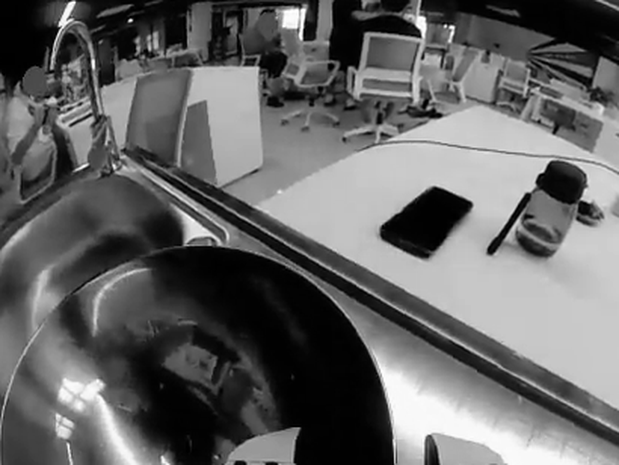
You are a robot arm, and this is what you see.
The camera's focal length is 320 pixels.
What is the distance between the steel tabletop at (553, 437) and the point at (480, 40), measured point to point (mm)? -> 5402 mm
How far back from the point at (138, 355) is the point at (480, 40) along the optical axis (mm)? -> 3640 mm
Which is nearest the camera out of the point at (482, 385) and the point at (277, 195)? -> the point at (482, 385)
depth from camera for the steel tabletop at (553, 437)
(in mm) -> 138 mm
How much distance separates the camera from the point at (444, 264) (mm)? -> 350 mm
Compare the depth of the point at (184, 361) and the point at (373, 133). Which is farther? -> the point at (373, 133)
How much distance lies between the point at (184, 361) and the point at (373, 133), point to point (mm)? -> 2921 mm
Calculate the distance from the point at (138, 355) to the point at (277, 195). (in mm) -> 343 mm
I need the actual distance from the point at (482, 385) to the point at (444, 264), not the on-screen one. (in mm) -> 186 mm
